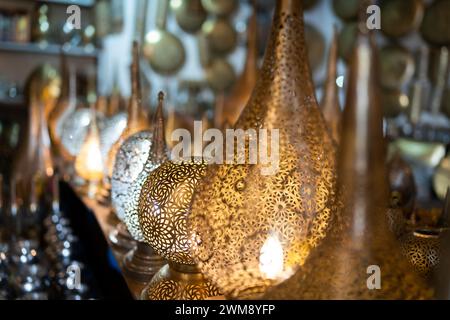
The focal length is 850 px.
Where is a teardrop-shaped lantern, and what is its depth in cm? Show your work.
Pixel: (362, 207)
Endpoints: (352, 297), (364, 11)
Size in the image = sqrt((364 - 352)**2 + (297 - 11)**2) = 286 px
Physical size ~ 33.1 cm
Distance = focal length * physical size / size in the image = 850 * 33.1 / 286 = 98.4 cm
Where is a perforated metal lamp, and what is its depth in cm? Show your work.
Pixel: (128, 131)
Endpoints: (116, 247), (138, 45)
Size in the image = sqrt((138 - 116)**2 + (247 - 45)**2) = 203 px
Physical size ~ 41.4 cm
Distance = focal length * physical size / size in the image = 850 * 41.4 / 203 = 173.3 cm
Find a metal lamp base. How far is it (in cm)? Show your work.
Pixel: (179, 284)
Endpoints: (145, 287), (212, 284)
Size in the image = sqrt((212 - 145)**2 + (287 - 284)**2) = 67 px
Physical size ~ 10.0 cm
Distance = focal length * physical size / size in the image = 850 * 10.0 / 67 = 126.9 cm
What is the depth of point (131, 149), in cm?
149.4
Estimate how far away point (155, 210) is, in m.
1.247
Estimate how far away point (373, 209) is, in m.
0.975
